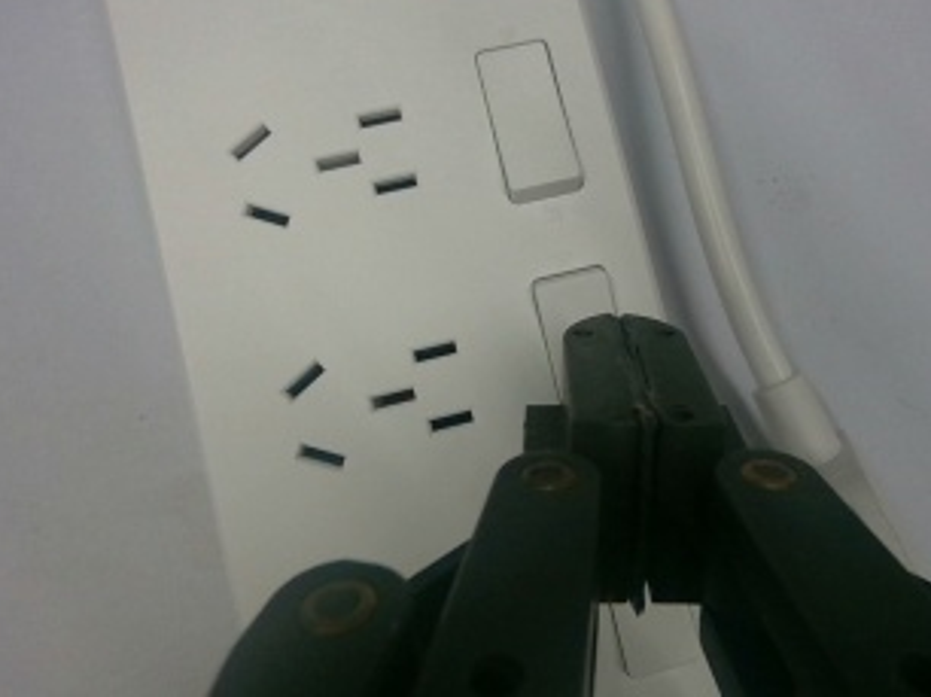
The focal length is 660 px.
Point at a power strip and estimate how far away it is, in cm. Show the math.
Location: (387, 171)
Edges: (172, 293), (631, 195)
Apparent size = sqrt((631 - 172)**2 + (293 - 195)**2) = 469 px
Actual size ~ 8.3 cm
Distance from the camera = focal length * actual size / apparent size = 660 * 8.3 / 469 = 11.7 cm
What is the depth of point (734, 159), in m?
0.149
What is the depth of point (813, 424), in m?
0.122
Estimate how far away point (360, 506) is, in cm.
11.5
